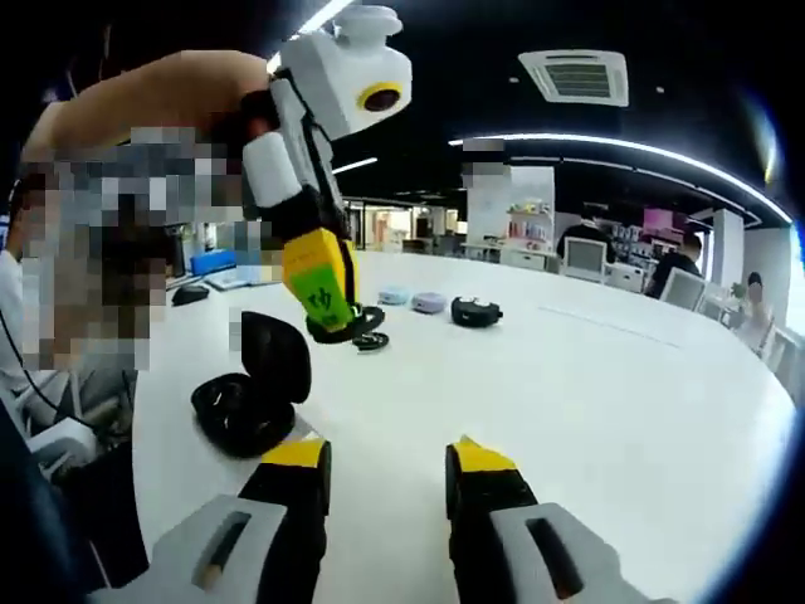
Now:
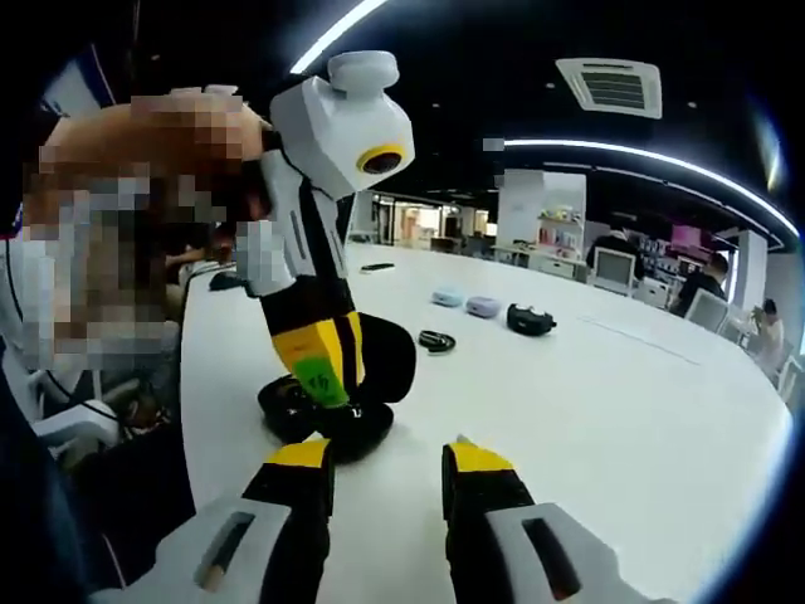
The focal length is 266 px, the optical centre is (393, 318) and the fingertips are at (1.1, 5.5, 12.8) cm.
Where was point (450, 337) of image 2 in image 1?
[383, 335]
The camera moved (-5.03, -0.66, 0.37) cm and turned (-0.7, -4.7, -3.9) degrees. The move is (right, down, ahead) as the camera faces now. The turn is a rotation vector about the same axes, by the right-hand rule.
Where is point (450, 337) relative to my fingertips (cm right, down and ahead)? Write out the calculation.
In image 1: (383, 335)
Lens distortion: small
With the camera's turn undone = (383, 335) rotated by (0.7, 4.7, 3.9) degrees = (404, 332)
Disparity in x = 404 − 450 = -46 px
Pixels from centre = 404 − 393 = 11 px
Depth = (focal length × move right − pixels from centre × move ahead) ÷ disparity = (266 × (-5.03) − 11 × 0.37) ÷ (-46) = (-1337.98 − 4.07) ÷ (-46) = -1342.05 ÷ (-46) = 29.2 cm
Right of the camera ≈ 6.4 cm
Down from the camera ≈ 2.2 cm
From the fingertips = (right, down, depth) − fingertips = (6.4, 2.2, 29.2) − (1.1, 5.5, 12.8) = (5.3, -3.3, 16.4) cm
Between the fingers? no
